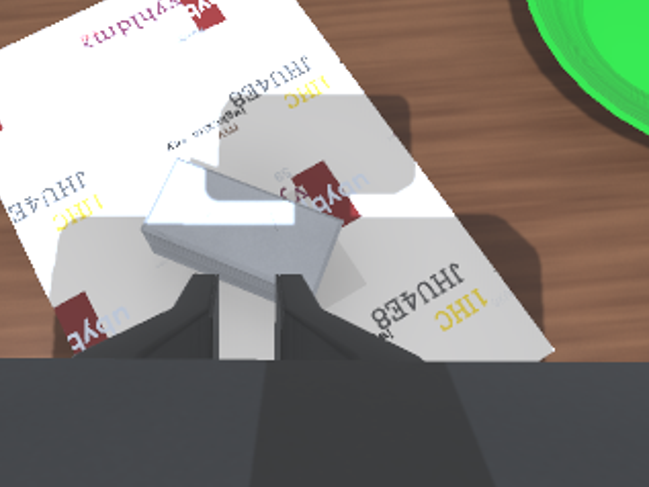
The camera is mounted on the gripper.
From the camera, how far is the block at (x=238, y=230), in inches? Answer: 7.1
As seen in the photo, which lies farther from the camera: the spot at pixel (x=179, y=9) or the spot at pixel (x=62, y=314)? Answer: spot at pixel (x=179, y=9)
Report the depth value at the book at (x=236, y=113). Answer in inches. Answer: 8.8
